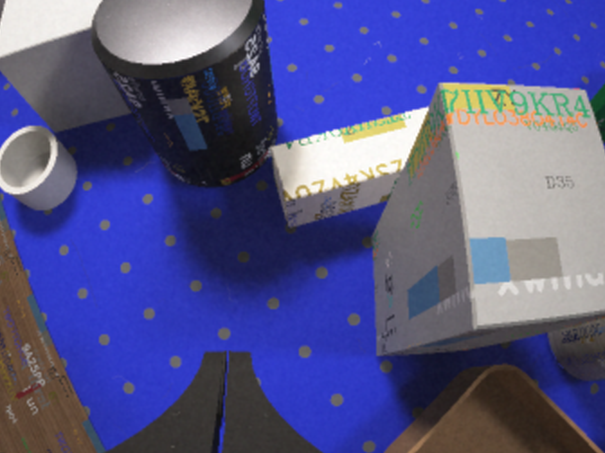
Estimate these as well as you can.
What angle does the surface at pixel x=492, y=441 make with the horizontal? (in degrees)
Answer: 0 degrees.
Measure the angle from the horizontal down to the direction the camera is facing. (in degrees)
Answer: 72 degrees.
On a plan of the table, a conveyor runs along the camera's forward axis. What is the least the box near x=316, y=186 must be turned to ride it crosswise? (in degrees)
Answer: 16 degrees.
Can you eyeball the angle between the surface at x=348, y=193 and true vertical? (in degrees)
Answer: 1 degree.
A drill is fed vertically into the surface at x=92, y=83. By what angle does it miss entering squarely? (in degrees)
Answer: 90 degrees.
